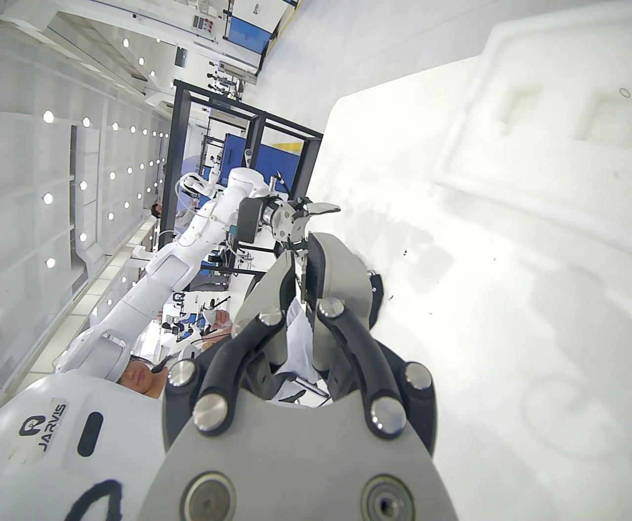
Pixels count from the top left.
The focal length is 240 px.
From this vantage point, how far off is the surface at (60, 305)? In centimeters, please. I'd say 426.7 cm.
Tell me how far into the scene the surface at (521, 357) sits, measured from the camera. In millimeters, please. 230 mm from the camera.
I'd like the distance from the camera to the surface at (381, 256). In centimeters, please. About 44.6 cm from the camera.
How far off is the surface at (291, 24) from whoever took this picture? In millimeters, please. 3859 mm, roughly.
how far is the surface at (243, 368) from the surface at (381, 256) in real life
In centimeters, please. Approximately 41.0 cm.
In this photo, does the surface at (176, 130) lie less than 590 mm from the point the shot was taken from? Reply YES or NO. NO
